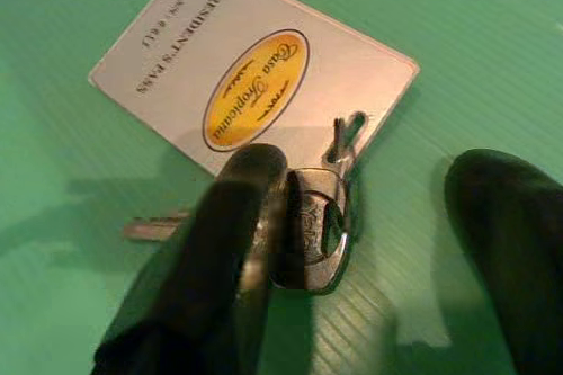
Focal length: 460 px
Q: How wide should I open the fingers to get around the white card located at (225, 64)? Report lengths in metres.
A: 0.055 m
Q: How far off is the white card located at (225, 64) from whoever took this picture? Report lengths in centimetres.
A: 13.2 cm
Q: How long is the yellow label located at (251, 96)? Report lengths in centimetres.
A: 3.9 cm
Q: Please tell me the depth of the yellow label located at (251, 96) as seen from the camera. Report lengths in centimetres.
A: 12.6 cm
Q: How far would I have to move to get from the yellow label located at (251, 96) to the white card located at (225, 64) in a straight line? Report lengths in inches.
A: 0.6 in
